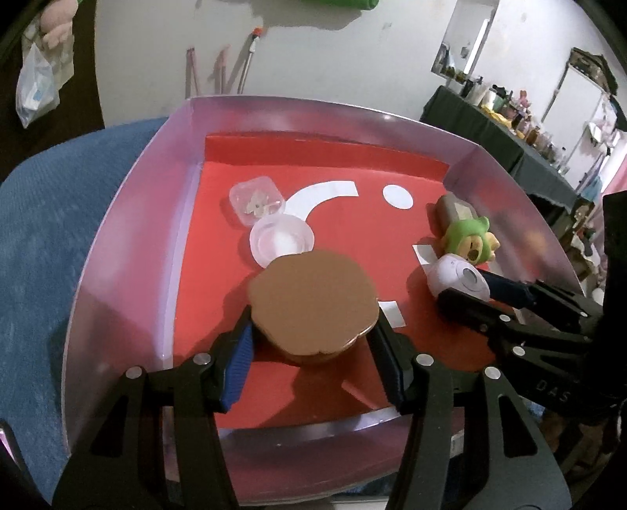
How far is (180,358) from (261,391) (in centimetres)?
4.5

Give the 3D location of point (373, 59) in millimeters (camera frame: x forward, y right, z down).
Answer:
(883, 305, -937)

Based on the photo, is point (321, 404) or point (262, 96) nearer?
point (321, 404)

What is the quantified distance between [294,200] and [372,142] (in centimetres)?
9.8

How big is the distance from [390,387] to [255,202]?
0.14 meters

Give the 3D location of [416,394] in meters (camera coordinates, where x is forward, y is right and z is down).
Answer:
(0.063, 0.034, 0.047)

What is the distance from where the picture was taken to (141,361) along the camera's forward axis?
7.9 cm

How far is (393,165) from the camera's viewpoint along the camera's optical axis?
0.23m

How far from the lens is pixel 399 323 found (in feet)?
0.46

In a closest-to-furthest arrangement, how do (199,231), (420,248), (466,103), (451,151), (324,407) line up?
(324,407) → (199,231) → (420,248) → (451,151) → (466,103)

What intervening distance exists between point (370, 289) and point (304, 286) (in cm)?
3.2

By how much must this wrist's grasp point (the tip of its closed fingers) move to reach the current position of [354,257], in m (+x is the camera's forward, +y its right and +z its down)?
(0.036, 0.030, -0.030)

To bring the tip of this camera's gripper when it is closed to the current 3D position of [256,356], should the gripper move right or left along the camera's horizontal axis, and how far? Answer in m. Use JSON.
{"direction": "left", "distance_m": 0.027}

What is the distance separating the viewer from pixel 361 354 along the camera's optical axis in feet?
0.41

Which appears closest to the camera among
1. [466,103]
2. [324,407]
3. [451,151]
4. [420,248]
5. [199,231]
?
[324,407]

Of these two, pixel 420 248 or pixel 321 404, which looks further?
pixel 420 248

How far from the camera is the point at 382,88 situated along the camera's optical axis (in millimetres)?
1018

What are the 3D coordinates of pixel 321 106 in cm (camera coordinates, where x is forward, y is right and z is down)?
(17.5, 0.9, -12.0)

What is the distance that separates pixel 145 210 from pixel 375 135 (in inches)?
7.79

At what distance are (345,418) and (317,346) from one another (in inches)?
1.86

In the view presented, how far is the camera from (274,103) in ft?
0.55

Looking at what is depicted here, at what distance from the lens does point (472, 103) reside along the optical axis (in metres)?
0.92

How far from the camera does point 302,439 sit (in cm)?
9.0

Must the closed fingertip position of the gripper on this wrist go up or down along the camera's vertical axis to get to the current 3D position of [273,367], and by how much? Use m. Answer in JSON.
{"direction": "down", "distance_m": 0.024}

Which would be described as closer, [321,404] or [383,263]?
[321,404]

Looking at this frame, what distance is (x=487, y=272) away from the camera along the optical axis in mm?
150

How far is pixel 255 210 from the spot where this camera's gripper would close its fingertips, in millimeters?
78
